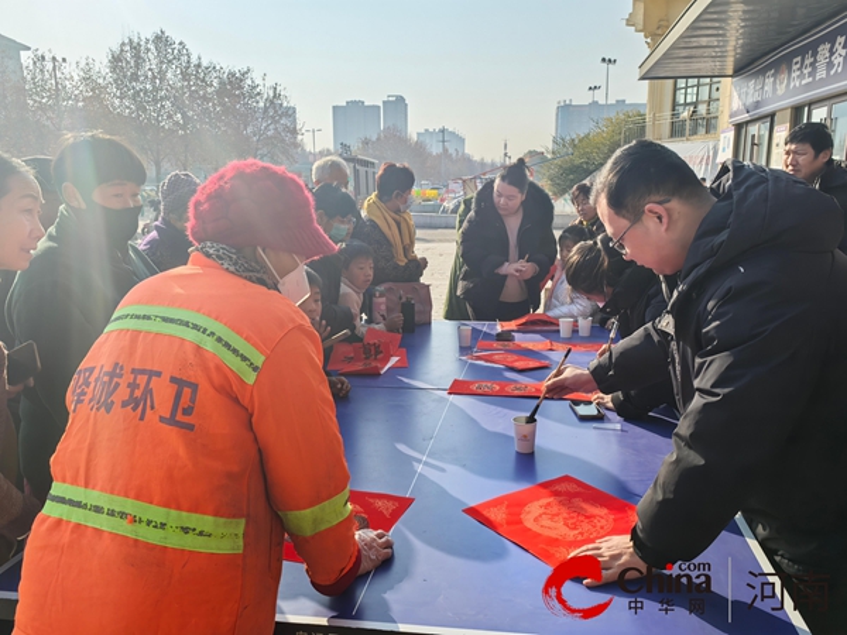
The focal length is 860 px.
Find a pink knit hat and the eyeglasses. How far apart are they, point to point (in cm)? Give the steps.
Pink knit hat: pixel (257, 210), depth ≈ 159.4 cm
Eyeglasses: pixel (633, 225), depth ≈ 168.3 cm
Difference across the image ≈ 71.4 cm
Depth difference = 168.3 - 159.4 = 8.9 cm
Total distance = sqrt(difference across the image^2 + depth difference^2) = sqrt(71.4^2 + 8.9^2) = 72.0 cm
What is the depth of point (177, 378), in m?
1.42
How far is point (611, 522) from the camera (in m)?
1.87
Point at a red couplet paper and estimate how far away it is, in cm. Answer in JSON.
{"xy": [555, 517], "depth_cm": 190.5}
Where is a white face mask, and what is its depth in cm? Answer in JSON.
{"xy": [291, 281], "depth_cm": 183.4}
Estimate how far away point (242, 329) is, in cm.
143.5
